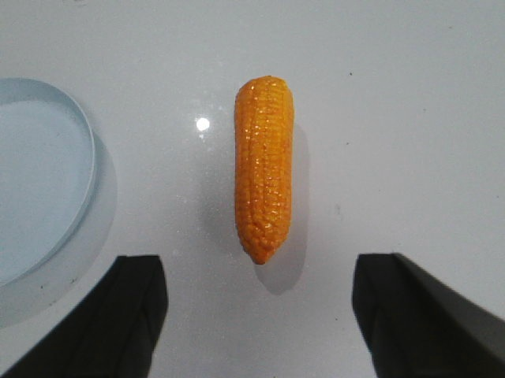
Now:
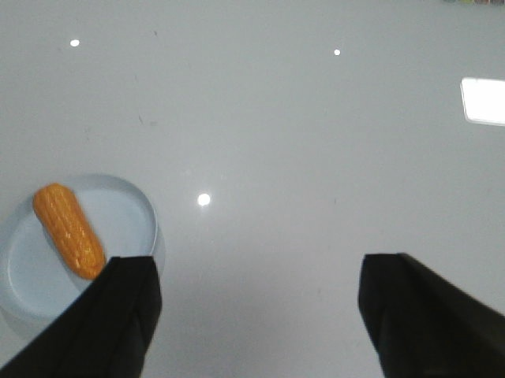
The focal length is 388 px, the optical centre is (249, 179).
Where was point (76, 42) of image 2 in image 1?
out of view
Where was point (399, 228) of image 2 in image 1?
[448, 101]
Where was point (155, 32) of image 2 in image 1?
out of view
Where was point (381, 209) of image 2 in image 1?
[419, 78]
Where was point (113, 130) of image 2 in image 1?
[26, 19]
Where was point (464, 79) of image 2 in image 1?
out of view
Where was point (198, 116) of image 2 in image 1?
out of view
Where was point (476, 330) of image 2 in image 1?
on the gripper
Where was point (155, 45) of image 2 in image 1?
out of view
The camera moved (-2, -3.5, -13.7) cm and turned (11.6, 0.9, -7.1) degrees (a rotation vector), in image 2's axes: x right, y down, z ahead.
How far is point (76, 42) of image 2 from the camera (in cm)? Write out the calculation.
In image 1: out of view, so can't triangulate
Depth by eye: about 66.8 cm
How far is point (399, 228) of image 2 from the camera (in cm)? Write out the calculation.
In image 1: (448, 101)
Lens distortion: small
With the camera's turn undone = (448, 101) rotated by (-11.6, -0.9, 7.1) degrees = (441, 205)
Disparity in x = 441 - 399 = 42 px
Pixels from centre = 441 - 249 = 192 px
Depth = (focal length * move right - pixels from centre * move ahead) / disparity = (388 * (-2) - 192 * (-13.7)) / 42 = (-776 - (-2630.4)) / 42 = 1854.4 / 42 = 44.2 cm
